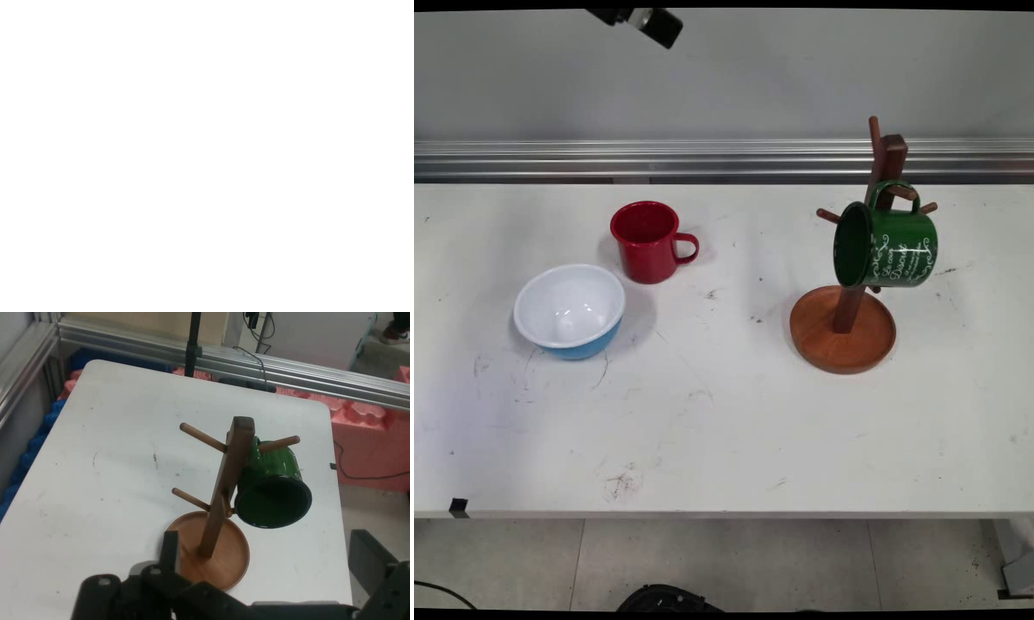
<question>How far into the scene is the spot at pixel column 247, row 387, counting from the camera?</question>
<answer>1247 mm</answer>
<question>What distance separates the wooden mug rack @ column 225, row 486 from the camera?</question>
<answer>488 mm</answer>
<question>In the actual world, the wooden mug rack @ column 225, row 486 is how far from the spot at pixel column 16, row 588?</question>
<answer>355 mm</answer>
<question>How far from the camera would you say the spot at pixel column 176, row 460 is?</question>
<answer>781 mm</answer>
